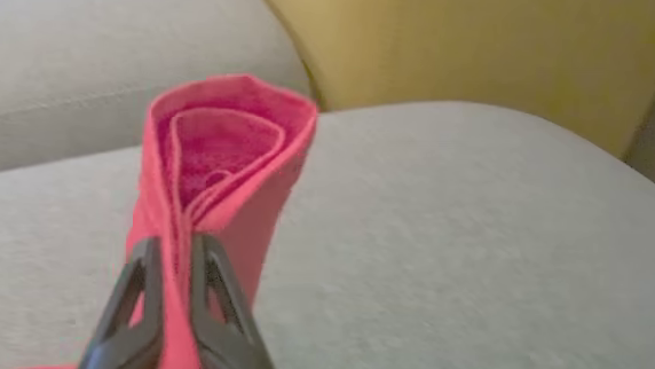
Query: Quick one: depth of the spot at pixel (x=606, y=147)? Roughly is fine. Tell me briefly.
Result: About 62 cm.
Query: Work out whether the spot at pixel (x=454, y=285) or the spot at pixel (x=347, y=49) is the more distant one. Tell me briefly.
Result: The spot at pixel (x=347, y=49).
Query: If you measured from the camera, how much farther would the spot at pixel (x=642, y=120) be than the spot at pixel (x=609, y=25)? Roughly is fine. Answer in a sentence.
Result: It's 10 cm farther away.
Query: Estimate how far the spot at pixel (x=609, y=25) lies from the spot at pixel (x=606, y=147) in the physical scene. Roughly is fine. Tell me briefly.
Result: Close to 14 cm.
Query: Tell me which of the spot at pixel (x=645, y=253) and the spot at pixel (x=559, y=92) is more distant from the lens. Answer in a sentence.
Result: That's the spot at pixel (x=559, y=92).
